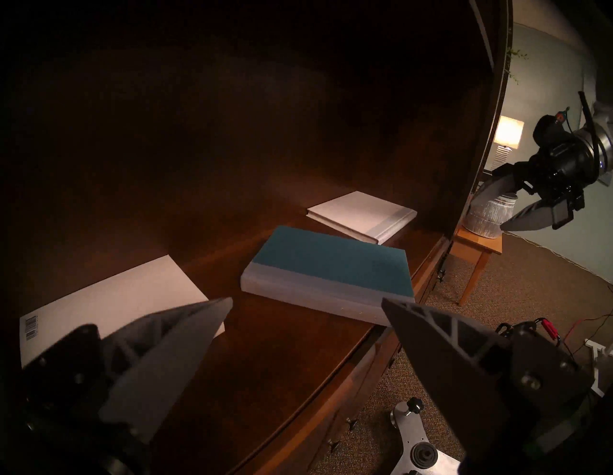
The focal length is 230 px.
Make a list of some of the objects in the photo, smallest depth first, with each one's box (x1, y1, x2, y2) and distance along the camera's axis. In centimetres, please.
1. white book: [19, 255, 208, 367]; 24.9 cm
2. teal hardcover book: [241, 226, 414, 326]; 33.6 cm
3. white book: [307, 191, 417, 244]; 55.6 cm
4. wooden side table: [449, 226, 502, 306]; 125.9 cm
5. table lamp: [484, 115, 524, 171]; 196.1 cm

